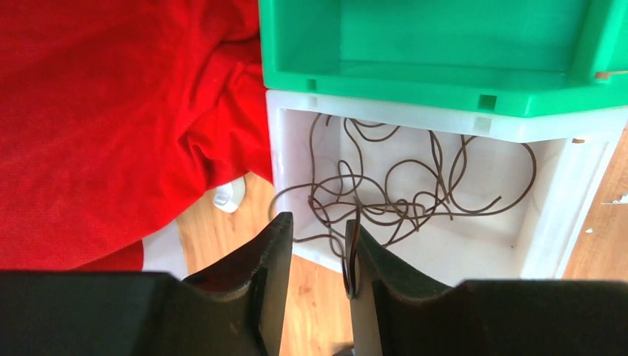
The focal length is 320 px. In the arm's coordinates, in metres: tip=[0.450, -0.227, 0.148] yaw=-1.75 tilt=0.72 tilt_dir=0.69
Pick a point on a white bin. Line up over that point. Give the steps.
White bin: pixel (513, 244)
Spot straight below the gripper: (410, 150)
Error right in the image ≈ 0.082 m
Error up in the image ≈ -0.054 m
Image right, in the arm's axes = (cos(yaw), sin(yaw)) = (cos(-1.75), sin(-1.75)) = (-0.178, -0.984)
Image up, in the arm's axes = (-sin(yaw), cos(yaw)) = (0.984, -0.178)
Move = error right × image right + error up × image up = 0.082 × (-0.178, -0.984) + (-0.054) × (0.984, -0.178) = (-0.068, -0.071) m
New position = tip + move = (0.450, -0.227) + (-0.068, -0.071) = (0.382, -0.298) m
Distance to move = √((-0.068)² + (-0.071)²) = 0.098 m
Already lined up (within 0.02 m)? 0.098 ≥ 0.02, so no
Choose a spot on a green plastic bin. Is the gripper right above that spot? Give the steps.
Green plastic bin: pixel (502, 57)
Spot straight below the gripper: (410, 150)
Error right in the image ≈ 0.048 m
Error up in the image ≈ 0.069 m
Image right, in the arm's axes = (cos(yaw), sin(yaw)) = (cos(-1.75), sin(-1.75)) = (-0.178, -0.984)
Image up, in the arm's axes = (-sin(yaw), cos(yaw)) = (0.984, -0.178)
Move = error right × image right + error up × image up = 0.048 × (-0.178, -0.984) + 0.069 × (0.984, -0.178) = (0.059, -0.060) m
New position = tip + move = (0.450, -0.227) + (0.059, -0.060) = (0.509, -0.287) m
Distance to move = √(0.059² + (-0.060)²) = 0.084 m
Lined up (within 0.02 m)? 0.084 ≥ 0.02, so no
